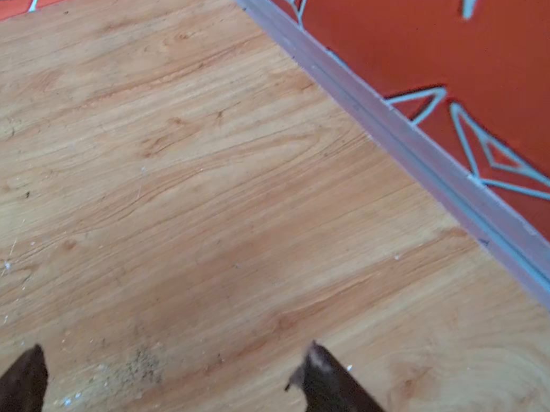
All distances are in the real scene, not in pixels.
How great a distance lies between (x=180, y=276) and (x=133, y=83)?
0.200 m

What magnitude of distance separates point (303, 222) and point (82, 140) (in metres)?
0.203

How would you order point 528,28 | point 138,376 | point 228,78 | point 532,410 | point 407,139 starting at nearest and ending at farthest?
point 138,376
point 532,410
point 528,28
point 228,78
point 407,139

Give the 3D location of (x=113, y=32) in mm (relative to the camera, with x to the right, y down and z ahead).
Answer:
(-187, -191, 370)

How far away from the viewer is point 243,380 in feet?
0.738

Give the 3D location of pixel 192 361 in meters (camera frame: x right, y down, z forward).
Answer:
(-0.052, 0.088, 0.224)

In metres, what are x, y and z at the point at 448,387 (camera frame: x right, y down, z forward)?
(0.089, 0.092, 0.245)

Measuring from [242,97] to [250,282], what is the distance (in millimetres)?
170

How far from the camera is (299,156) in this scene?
1.027 feet

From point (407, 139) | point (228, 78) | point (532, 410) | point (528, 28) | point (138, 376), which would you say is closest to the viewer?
point (138, 376)

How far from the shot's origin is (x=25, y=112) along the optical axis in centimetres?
29.7

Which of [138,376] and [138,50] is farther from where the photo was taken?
[138,50]

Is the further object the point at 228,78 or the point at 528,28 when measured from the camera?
the point at 228,78

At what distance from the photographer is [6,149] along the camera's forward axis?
273 millimetres

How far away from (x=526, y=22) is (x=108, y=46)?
0.364 m

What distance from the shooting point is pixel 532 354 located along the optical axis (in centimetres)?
26.3

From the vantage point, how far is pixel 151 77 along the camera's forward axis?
0.341 meters

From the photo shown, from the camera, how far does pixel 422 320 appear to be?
0.858 feet

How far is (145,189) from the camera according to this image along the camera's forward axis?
275 millimetres

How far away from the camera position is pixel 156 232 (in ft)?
0.852

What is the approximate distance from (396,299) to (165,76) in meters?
0.267

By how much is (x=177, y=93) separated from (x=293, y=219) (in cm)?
16.2
